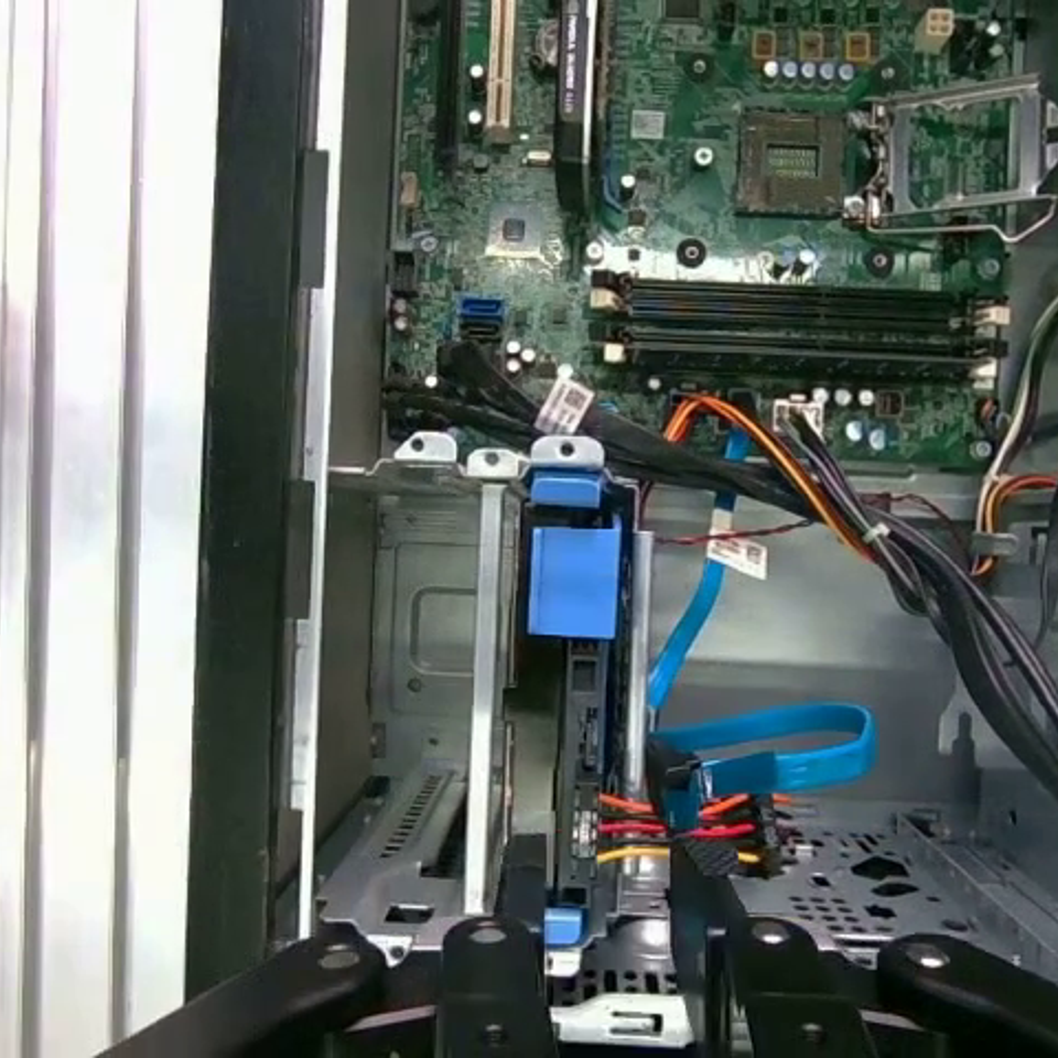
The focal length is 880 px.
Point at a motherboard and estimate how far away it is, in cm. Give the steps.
Pixel: (662, 199)
Edge pixels: (394, 207), (1008, 238)
Size in the image = √((1008 − 394)² + (238 − 207)²) = 615 px
Actual size ≈ 24.4 cm
Depth = focal length × actual size ÷ size in the image = 880 × 24.4 ÷ 615 = 34.9 cm
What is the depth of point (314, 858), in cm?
20.6
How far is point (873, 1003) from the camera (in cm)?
10.9
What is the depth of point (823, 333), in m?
0.343
